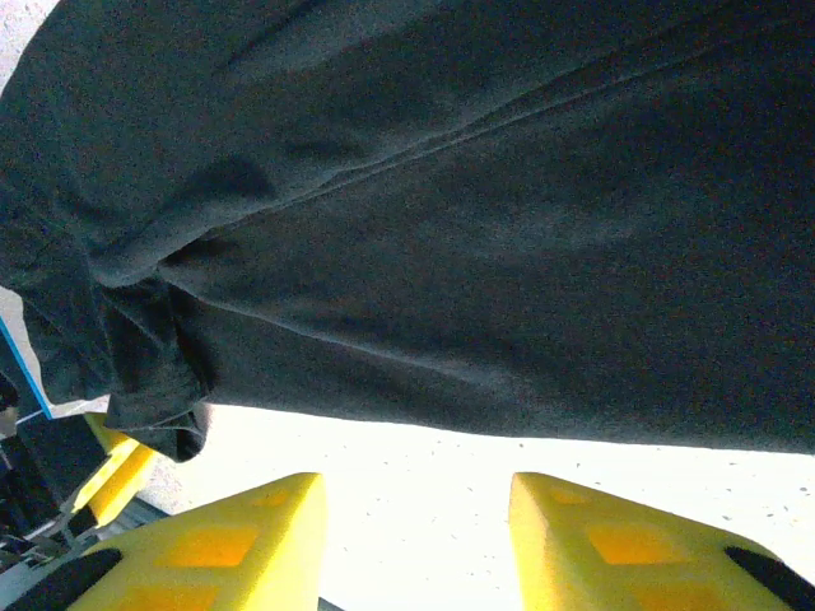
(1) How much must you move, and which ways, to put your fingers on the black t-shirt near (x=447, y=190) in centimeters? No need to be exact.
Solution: 1 centimetre right, 4 centimetres up and 9 centimetres forward
